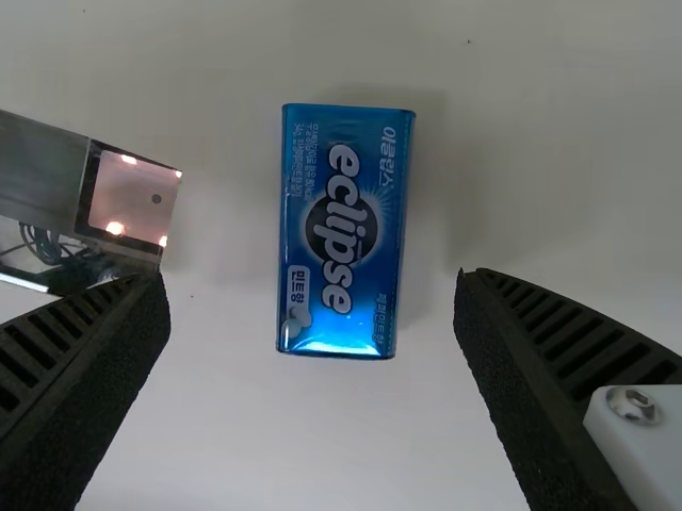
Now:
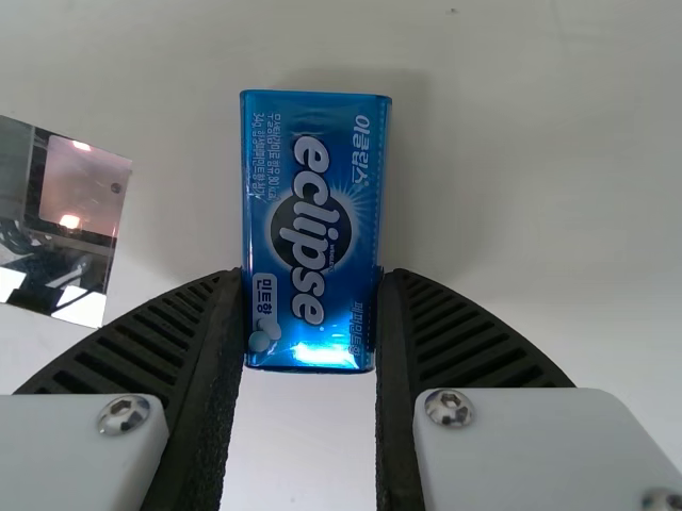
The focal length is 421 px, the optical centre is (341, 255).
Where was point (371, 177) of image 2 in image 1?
[396, 181]
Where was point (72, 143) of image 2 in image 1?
[121, 157]
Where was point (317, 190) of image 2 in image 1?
[348, 191]
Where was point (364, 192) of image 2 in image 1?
[390, 194]
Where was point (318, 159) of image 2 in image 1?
[349, 164]
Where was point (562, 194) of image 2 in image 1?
[571, 202]
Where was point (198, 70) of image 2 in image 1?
[236, 91]
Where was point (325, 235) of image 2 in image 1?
[354, 232]
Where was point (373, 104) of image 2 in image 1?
[399, 118]
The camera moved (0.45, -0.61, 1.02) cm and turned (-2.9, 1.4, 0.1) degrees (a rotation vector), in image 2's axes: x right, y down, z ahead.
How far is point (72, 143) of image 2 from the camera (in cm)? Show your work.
In image 1: (121, 157)
Lens distortion: small
Without the rotation = (121, 157) rotated by (2.9, -1.4, -0.1) degrees = (104, 133)
Parallax in x = 104 − 72 = 32 px
Pixels from centre = 104 − 341 = -237 px
Depth = (focal length × move right − pixels from centre × move ahead) ÷ parallax = (421 × 0.45 − (-237) × 1.02) ÷ 32 = (189.45 − (-241.74)) ÷ 32 = 431.19 ÷ 32 = 13.5 cm
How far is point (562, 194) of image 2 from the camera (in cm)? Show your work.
In image 1: (571, 202)
Lens distortion: small
Without the rotation = (571, 202) rotated by (2.9, -1.4, -0.1) degrees = (559, 181)
Parallax in y = 181 − 194 = -13 px
Pixels from centre = 181 − 255 = -74 px
Depth = (focal length × move down − pixels from centre × move ahead) ÷ parallax = (421 × (-0.61) − (-74) × 1.02) ÷ (-13) = (-256.81 − (-75.48)) ÷ (-13) = -181.33 ÷ (-13) = 13.9 cm
